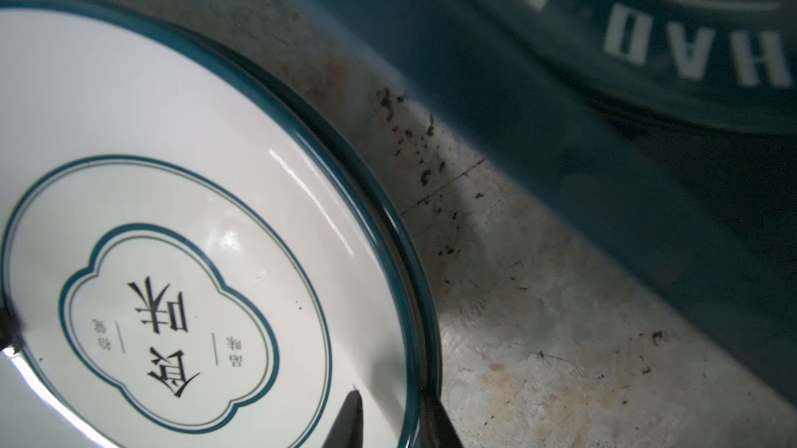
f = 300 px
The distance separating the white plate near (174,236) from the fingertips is 9 centimeters.
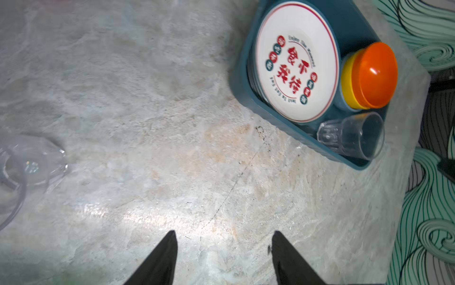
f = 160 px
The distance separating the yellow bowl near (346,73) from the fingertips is 37 centimeters.
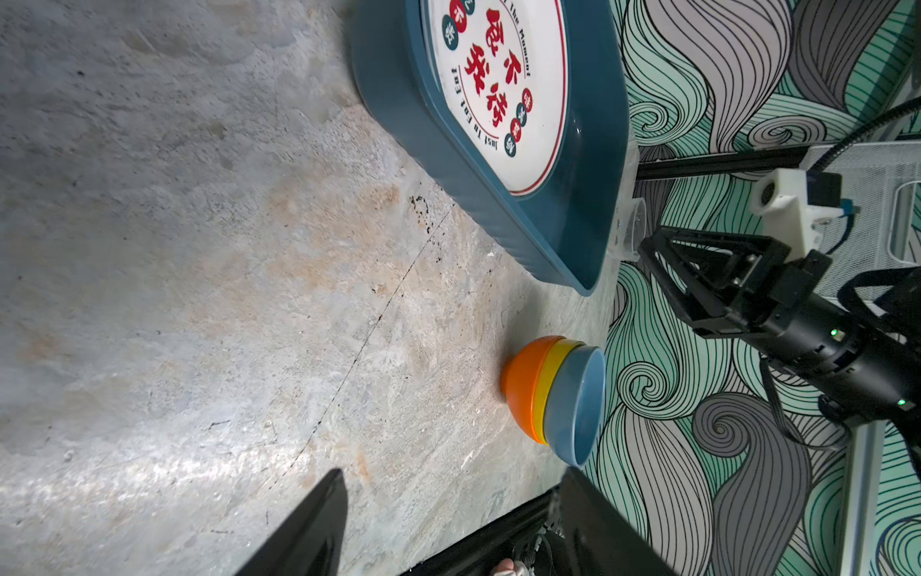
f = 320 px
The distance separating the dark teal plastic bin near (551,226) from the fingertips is 38 centimeters.
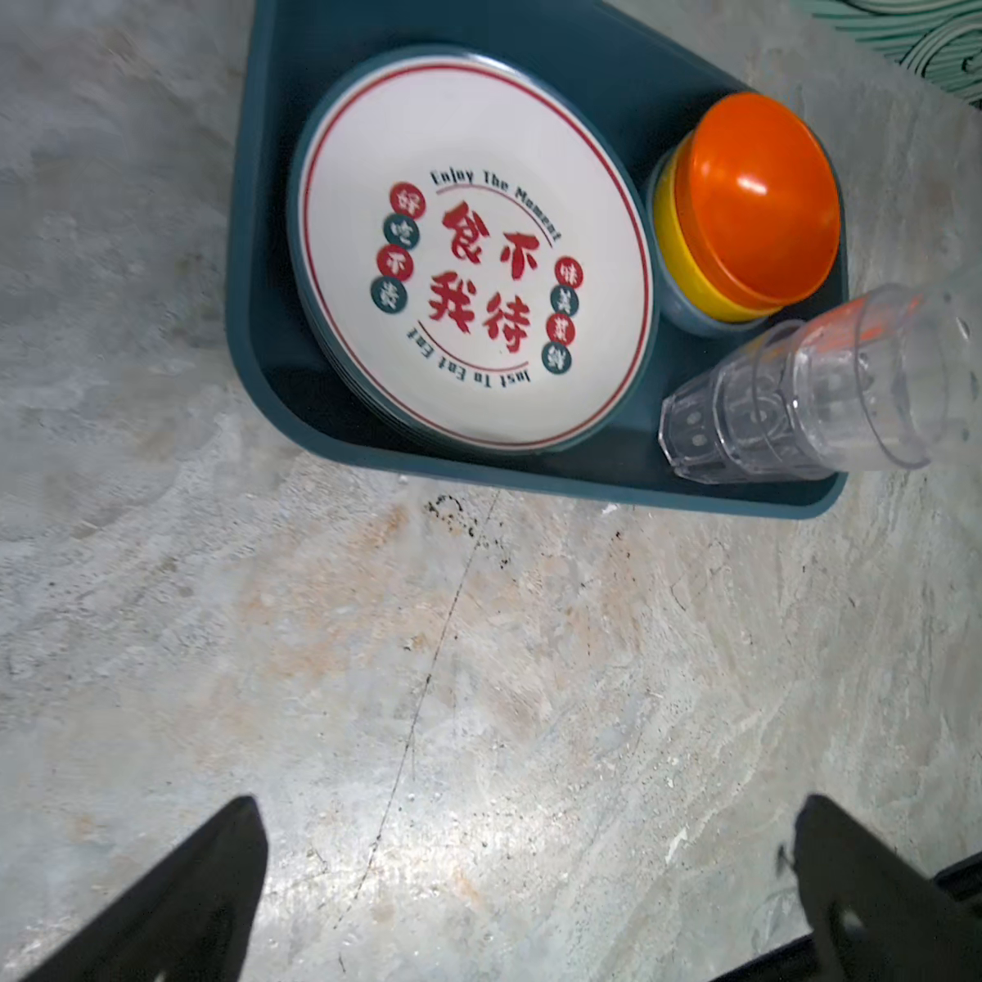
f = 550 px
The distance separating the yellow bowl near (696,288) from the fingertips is 30 centimeters.
